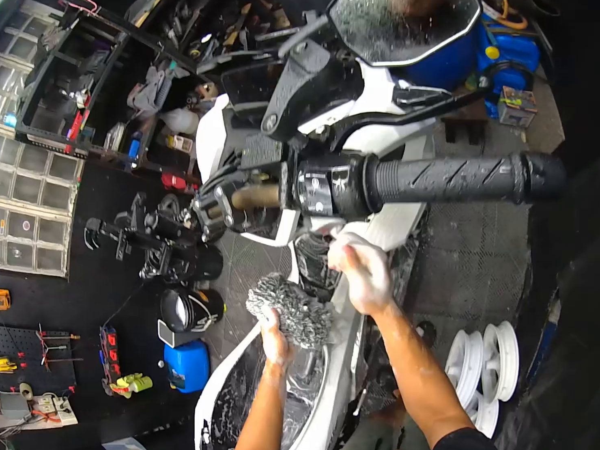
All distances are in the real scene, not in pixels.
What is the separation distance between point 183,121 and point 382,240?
5.069 ft

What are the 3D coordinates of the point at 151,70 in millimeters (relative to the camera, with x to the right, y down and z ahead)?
(-920, -955, 1125)

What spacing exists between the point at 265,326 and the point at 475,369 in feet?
2.824

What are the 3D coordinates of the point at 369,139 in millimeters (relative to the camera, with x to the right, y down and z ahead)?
(88, -109, 297)

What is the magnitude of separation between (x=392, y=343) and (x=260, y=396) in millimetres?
295

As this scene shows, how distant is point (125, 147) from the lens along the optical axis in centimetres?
121.5

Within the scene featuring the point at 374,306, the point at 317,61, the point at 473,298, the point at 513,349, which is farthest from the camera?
the point at 473,298

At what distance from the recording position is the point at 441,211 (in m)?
1.113

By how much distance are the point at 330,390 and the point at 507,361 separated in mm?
721

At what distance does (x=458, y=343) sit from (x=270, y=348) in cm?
97.4

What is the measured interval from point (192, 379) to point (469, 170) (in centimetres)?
221.8

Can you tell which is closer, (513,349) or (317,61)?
(317,61)

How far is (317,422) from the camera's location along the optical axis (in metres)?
0.550

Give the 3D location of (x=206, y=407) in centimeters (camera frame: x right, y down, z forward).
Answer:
(-33.4, 64.4, 66.8)

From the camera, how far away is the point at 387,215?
0.570m

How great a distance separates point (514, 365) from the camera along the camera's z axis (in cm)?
57.6

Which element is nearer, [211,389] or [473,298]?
[211,389]

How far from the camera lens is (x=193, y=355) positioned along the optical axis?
5.257 feet

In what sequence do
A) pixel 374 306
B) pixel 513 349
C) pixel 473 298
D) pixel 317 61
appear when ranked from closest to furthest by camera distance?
pixel 317 61 < pixel 374 306 < pixel 513 349 < pixel 473 298

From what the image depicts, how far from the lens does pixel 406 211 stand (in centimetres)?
55.6

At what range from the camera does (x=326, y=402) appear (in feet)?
1.908

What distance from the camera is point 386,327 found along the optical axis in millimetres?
325
